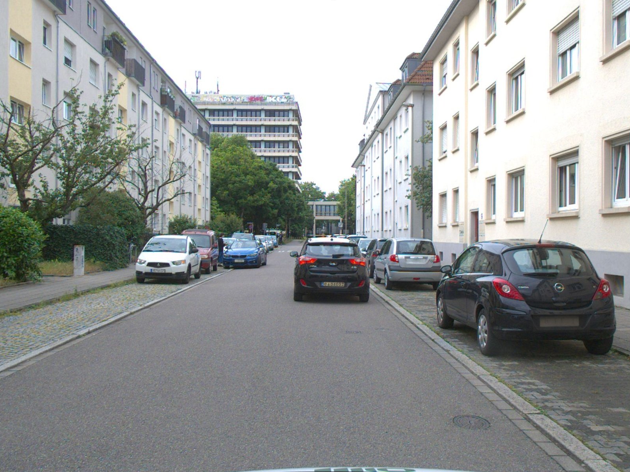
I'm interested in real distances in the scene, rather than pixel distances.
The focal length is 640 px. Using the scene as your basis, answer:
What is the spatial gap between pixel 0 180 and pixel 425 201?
21.1 metres

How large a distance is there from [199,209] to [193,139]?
862cm

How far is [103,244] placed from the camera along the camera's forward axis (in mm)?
25272

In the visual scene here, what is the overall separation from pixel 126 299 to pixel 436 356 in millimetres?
9894

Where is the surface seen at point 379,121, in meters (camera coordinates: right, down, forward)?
(5.16, -8.71, 50.43)

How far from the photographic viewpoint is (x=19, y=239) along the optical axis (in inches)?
689

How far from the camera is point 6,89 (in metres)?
27.6

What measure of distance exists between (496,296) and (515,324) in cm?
39

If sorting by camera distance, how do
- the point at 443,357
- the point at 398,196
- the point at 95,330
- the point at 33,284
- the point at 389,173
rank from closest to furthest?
1. the point at 443,357
2. the point at 95,330
3. the point at 33,284
4. the point at 398,196
5. the point at 389,173

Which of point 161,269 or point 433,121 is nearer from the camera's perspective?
point 161,269

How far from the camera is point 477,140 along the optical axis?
25419 millimetres

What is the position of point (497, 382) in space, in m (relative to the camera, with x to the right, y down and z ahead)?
(1.96, 1.50, 6.78)

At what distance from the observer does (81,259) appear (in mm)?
21385

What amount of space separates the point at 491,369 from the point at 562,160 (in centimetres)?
996

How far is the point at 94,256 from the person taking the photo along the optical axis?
82.4ft

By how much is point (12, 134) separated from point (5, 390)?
952 inches

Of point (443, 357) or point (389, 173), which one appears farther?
point (389, 173)

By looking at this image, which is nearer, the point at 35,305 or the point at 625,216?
the point at 625,216

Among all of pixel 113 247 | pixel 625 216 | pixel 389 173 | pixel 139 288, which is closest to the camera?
pixel 625 216

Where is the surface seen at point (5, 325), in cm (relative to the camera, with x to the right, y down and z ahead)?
(-554, 153, 1152)

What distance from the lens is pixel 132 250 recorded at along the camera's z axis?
31570mm

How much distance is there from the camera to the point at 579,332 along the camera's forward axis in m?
7.60

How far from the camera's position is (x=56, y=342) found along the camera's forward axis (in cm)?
973
